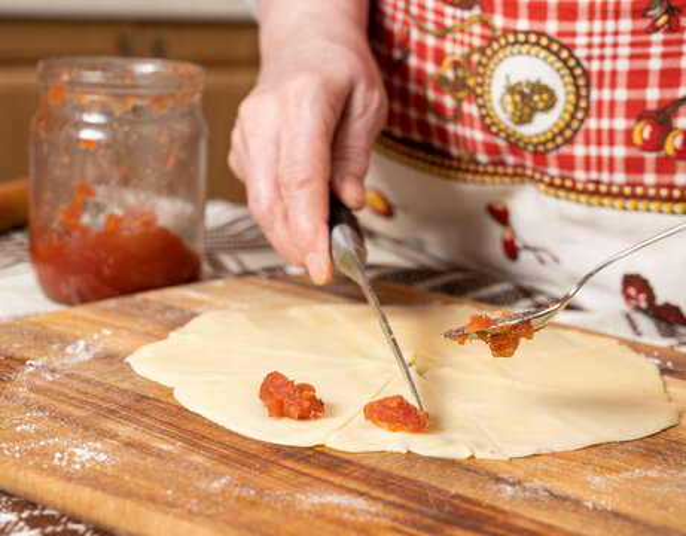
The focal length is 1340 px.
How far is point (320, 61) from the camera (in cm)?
81.8
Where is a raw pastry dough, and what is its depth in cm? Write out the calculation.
Position in the image: (441, 368)
Edges: (128, 359), (673, 404)
Size in the image = sqrt((673 - 128)^2 + (404 - 359)^2) = 547 px
True size ≈ 29.5 cm
Distance = focal length * true size / size in the image = 1340 * 29.5 / 547 = 72.3 cm
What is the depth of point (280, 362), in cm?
73.5
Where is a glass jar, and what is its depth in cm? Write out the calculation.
Position in the image: (118, 176)
Edges: (106, 295), (127, 60)
Size in the image = sqrt((127 - 106)^2 + (295 - 60)^2) = 236 px
True size ≈ 14.4 cm
Distance = focal length * true size / size in the image = 1340 * 14.4 / 236 = 81.8 cm
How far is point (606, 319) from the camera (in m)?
0.847
